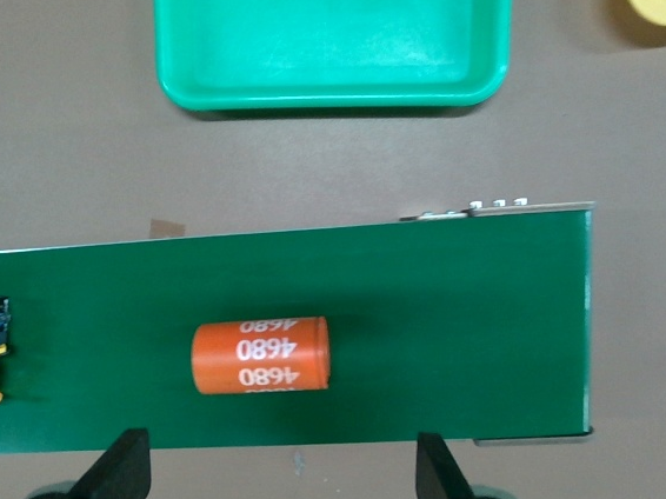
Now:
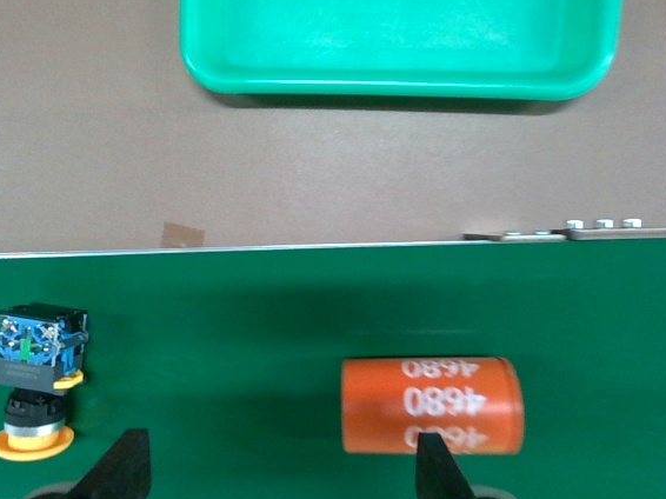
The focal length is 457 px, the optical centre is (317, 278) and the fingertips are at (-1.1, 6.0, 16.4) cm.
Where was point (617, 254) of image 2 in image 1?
[506, 227]
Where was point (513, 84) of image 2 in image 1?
[429, 93]
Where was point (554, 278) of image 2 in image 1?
[457, 248]
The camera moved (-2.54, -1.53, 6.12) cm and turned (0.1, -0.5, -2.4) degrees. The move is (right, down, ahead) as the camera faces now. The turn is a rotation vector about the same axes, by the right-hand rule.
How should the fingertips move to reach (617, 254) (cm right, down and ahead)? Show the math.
In image 1: (506, 227)
Lens distortion: small
With the camera's turn undone = (506, 227) rotated by (-0.1, 0.5, 2.4) degrees = (513, 236)
Disparity in x = 513 − 617 = -104 px
Pixels from centre = 513 − 317 = 196 px
Depth = (focal length × move right − pixels from centre × move ahead) / disparity = (457 × (-2.54) − 196 × 6.12) / (-104) = (-1160.78 − 1199.52) / (-104) = -2360.3 / (-104) = 22.7 cm
Right of the camera ≈ 15.1 cm
Down from the camera ≈ -1.2 cm
From the fingertips = (right, down, depth) − fingertips = (15.1, -1.2, 22.7) − (-1.1, 6.0, 16.4) = (16.2, -7.2, 6.3) cm
Would closing now pinch that exact spot? no
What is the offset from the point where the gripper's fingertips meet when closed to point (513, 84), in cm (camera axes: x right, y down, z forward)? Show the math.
In image 1: (429, 93)
Lens distortion: small
With the camera's turn undone = (429, 93) rotated by (-0.1, 0.5, 2.4) degrees = (441, 98)
Disparity in x = 441 − 513 = -72 px
Pixels from centre = 441 − 317 = 124 px
Depth = (focal length × move right − pixels from centre × move ahead) / disparity = (457 × (-2.54) − 124 × 6.12) / (-72) = (-1160.78 − 758.88) / (-72) = -1919.66 / (-72) = 26.7 cm
Right of the camera ≈ 11.6 cm
Down from the camera ≈ -11.5 cm
From the fingertips = (right, down, depth) − fingertips = (11.6, -11.5, 26.7) − (-1.1, 6.0, 16.4) = (12.7, -17.5, 10.3) cm
Would closing now pinch that exact spot? no
